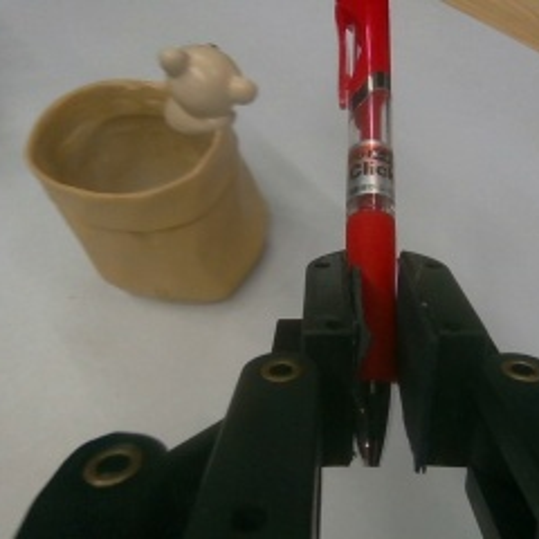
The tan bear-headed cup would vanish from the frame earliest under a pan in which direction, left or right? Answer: Right
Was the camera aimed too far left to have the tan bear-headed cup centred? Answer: No
